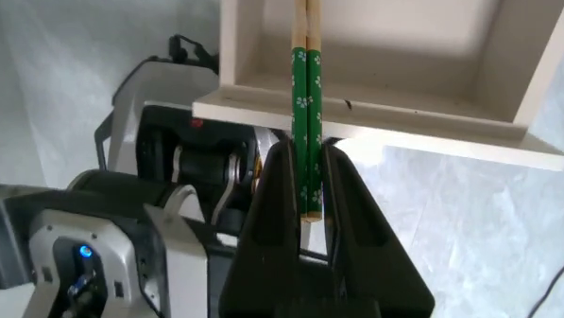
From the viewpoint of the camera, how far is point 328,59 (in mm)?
462

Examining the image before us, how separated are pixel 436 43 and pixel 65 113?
1.172 m

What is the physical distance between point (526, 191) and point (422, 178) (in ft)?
0.904

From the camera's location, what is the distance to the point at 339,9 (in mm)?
434

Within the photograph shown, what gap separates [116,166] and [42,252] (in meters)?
0.401

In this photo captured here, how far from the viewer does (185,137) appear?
0.723m

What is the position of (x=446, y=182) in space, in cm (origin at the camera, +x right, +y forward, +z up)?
(44.9, 83.6, -6.3)

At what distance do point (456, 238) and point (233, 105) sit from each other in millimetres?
848

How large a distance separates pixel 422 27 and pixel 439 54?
0.045 metres

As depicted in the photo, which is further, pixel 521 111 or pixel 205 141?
pixel 205 141

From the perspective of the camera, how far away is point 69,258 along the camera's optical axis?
0.387 m

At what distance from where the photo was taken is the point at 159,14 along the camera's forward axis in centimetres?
83.9

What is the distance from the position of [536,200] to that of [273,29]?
0.847m

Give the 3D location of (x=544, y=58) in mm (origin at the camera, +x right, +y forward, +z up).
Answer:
(266, 308, 102)

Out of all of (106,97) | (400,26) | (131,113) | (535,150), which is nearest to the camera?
(535,150)

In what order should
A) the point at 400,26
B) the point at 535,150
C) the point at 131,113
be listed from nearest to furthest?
the point at 535,150
the point at 400,26
the point at 131,113

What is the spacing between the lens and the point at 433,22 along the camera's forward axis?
0.421m

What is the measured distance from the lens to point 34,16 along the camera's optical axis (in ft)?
2.989

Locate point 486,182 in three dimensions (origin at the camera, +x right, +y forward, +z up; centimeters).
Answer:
(54.8, 81.8, -6.2)

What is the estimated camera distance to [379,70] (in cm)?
45.7

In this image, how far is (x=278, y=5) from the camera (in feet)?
1.470

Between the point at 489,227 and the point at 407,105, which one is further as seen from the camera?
the point at 489,227

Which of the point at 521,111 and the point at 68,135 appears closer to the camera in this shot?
the point at 521,111
